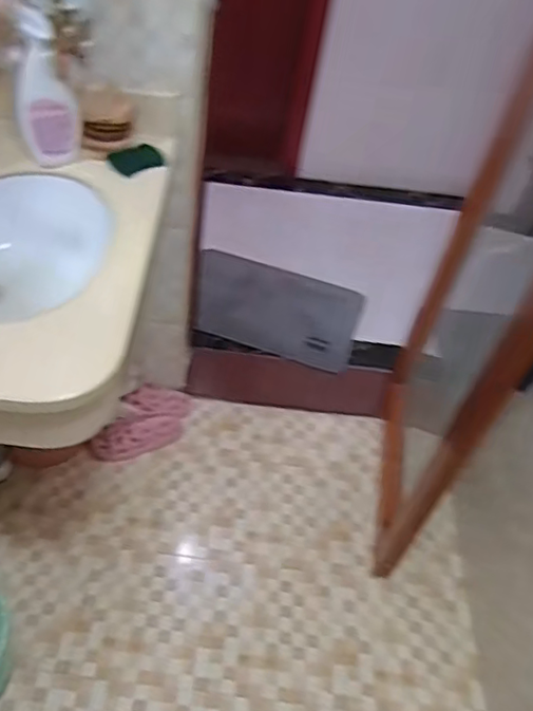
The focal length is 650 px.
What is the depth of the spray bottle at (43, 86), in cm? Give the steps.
Edge pixels: (20, 5), (60, 167)
Actual size ≈ 28.0 cm
Size in the image = sqrt((60 - 20)^2 + (167 - 5)^2) = 167 px
Depth = focal length * actual size / size in the image = 650 * 28.0 / 167 = 109.0 cm
